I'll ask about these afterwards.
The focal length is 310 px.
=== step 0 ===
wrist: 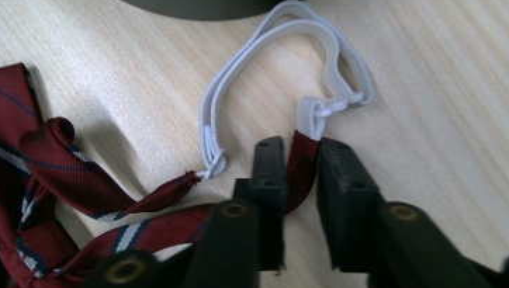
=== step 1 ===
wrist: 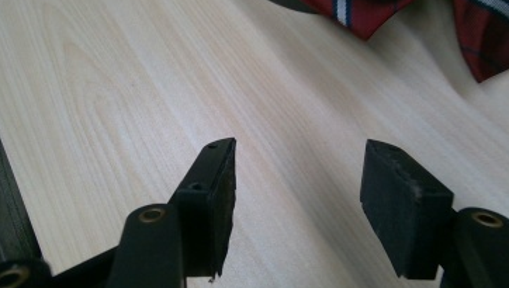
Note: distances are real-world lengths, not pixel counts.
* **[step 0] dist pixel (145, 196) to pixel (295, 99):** 7 cm
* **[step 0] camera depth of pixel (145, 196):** 12 cm
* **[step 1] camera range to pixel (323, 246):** 14 cm
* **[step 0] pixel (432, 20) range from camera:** 11 cm
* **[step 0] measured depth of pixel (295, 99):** 11 cm
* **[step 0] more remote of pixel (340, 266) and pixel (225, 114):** Pixel (225, 114)
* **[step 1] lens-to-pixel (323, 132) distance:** 15 cm
